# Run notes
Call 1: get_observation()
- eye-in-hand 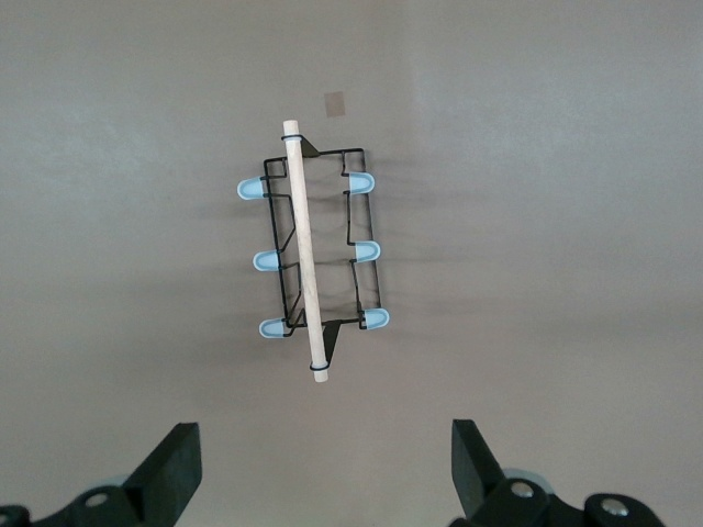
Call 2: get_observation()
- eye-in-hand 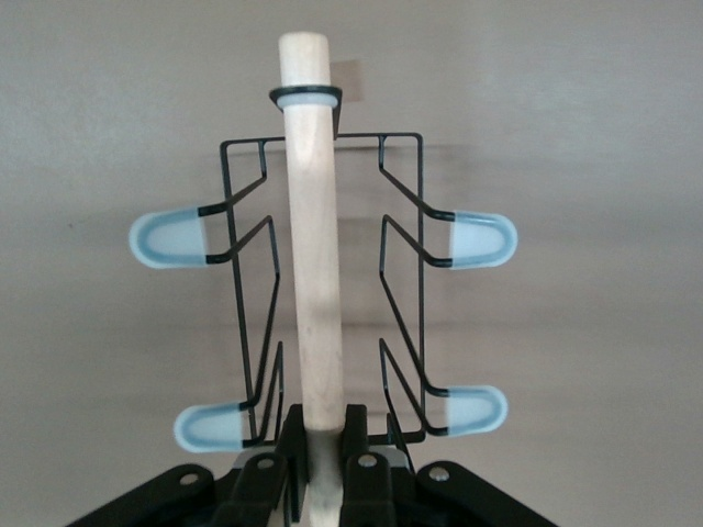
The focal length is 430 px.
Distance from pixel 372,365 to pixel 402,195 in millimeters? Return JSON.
{"answer_mm": 147}
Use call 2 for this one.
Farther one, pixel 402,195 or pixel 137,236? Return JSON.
{"answer": "pixel 402,195"}
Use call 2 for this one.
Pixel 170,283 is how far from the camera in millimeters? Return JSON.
{"answer_mm": 358}
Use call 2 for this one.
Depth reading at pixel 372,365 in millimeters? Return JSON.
{"answer_mm": 371}
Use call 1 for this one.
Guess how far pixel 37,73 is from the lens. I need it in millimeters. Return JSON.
{"answer_mm": 548}
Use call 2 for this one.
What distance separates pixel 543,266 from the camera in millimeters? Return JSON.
{"answer_mm": 350}
